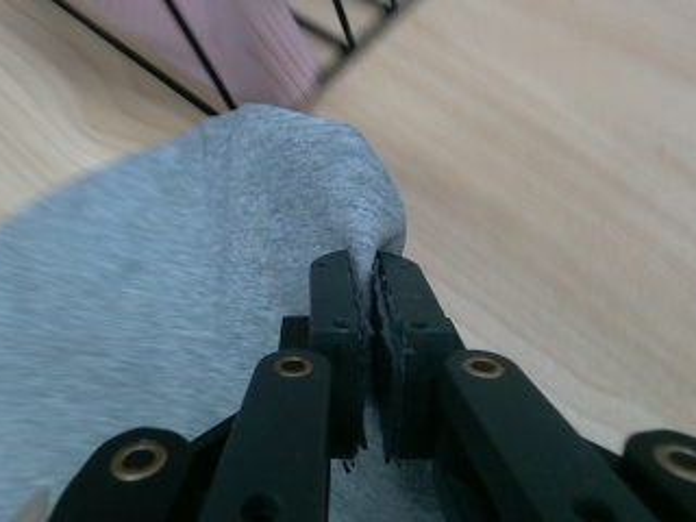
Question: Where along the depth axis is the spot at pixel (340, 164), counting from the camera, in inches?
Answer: 5.0 inches

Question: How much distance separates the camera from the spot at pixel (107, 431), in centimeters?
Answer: 13.8 centimeters

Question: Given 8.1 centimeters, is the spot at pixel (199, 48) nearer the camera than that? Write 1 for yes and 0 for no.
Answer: 0

